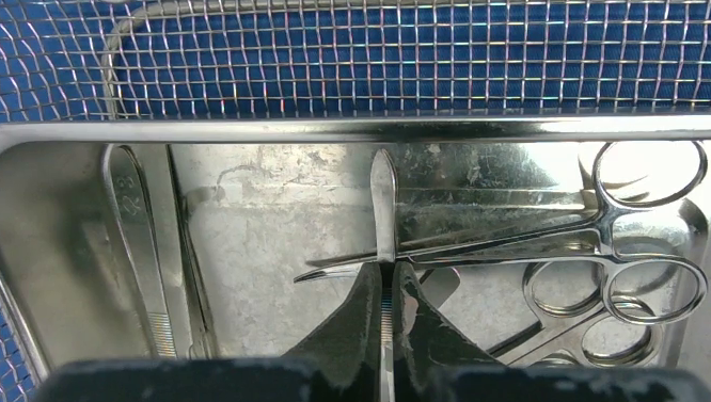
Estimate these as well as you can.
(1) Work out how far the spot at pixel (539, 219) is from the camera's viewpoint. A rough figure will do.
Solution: 14 cm.
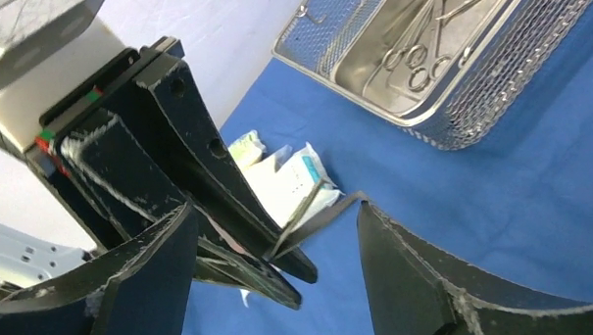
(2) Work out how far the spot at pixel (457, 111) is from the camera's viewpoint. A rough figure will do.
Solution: 31 cm.
